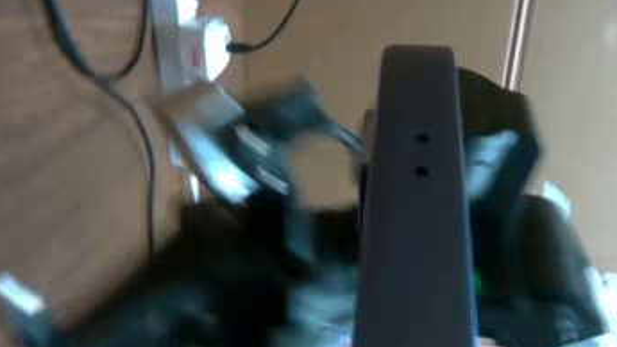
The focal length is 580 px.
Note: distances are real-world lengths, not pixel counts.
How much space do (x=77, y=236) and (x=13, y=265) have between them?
7.9 cm

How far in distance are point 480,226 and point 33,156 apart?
0.867 feet

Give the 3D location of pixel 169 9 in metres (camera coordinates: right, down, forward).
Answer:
(-0.121, -0.144, 0.540)

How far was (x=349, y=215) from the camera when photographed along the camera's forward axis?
11.32 inches

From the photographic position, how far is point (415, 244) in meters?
0.081

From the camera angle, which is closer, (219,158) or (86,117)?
(219,158)

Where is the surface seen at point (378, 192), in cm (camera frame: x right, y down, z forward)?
(1.1, 0.3, 8.8)

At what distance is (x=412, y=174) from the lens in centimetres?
9.0

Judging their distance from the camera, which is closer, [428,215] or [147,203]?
[428,215]

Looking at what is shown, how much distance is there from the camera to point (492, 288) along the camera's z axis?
282mm

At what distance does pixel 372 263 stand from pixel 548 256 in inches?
9.61

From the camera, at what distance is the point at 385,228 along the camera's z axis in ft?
0.273

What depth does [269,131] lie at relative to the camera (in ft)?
0.735

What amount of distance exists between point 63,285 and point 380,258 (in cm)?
37.8

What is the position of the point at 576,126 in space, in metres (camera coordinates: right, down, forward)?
(0.461, -0.082, 0.963)

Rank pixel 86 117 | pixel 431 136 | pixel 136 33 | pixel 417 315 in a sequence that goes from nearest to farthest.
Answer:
pixel 417 315
pixel 431 136
pixel 86 117
pixel 136 33

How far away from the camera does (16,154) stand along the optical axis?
1.141 ft

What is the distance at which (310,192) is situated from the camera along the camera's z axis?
3.401 ft

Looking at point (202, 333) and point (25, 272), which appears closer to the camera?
point (202, 333)

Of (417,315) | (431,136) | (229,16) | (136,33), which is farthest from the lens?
(229,16)

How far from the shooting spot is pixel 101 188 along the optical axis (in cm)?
45.9

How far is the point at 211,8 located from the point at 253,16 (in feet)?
0.686

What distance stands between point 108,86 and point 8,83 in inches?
5.11
